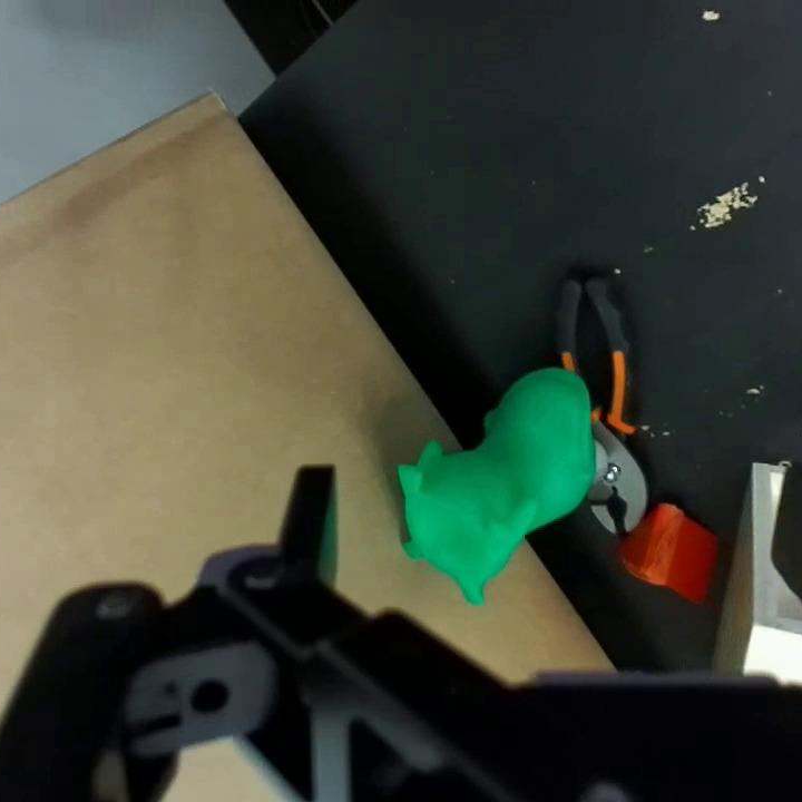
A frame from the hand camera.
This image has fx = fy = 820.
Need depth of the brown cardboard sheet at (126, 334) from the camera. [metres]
0.389

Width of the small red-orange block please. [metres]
0.057

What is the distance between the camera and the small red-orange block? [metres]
0.482

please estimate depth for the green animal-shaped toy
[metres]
0.426

